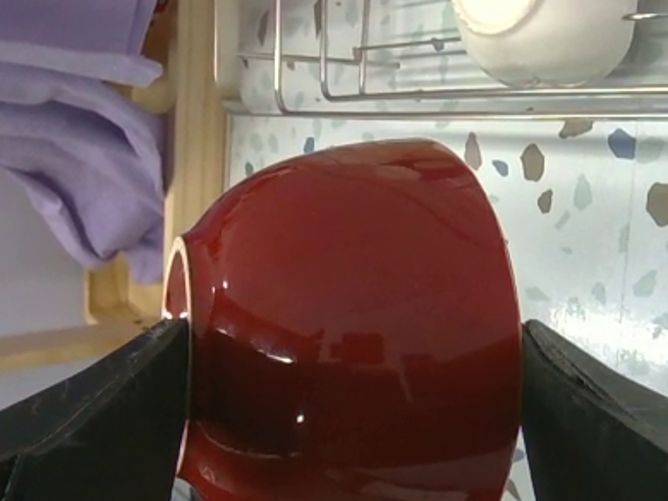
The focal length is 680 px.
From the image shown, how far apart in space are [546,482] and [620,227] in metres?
0.21

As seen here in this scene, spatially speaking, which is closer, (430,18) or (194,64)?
(430,18)

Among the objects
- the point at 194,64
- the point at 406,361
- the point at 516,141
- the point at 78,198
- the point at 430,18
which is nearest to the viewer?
the point at 406,361

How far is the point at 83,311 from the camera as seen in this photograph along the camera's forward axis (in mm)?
797

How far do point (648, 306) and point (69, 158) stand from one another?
0.48 metres

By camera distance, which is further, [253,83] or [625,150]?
[253,83]

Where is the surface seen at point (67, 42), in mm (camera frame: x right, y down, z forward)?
(-159, -125, 407)

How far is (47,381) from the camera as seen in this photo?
0.79m

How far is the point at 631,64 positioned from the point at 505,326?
21.3 centimetres

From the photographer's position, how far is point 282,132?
524 mm

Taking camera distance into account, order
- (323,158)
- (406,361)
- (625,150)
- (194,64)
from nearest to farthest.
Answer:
(406,361) < (323,158) < (625,150) < (194,64)

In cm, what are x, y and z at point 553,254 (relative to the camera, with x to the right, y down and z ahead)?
(11.1, 0.2, 33.6)

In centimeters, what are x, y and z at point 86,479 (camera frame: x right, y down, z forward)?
(-3.4, 3.1, 9.3)

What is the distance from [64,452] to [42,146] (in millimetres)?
532

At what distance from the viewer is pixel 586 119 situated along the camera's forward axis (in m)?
0.32

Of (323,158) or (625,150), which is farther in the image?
(625,150)

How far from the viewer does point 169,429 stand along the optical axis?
12.9 cm

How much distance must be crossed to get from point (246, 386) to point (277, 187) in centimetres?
4.2

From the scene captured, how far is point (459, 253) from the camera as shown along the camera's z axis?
0.14 meters

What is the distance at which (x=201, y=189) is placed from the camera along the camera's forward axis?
580mm

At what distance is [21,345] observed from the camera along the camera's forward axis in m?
0.64

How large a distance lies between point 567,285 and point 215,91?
353mm

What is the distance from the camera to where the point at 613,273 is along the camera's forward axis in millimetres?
310
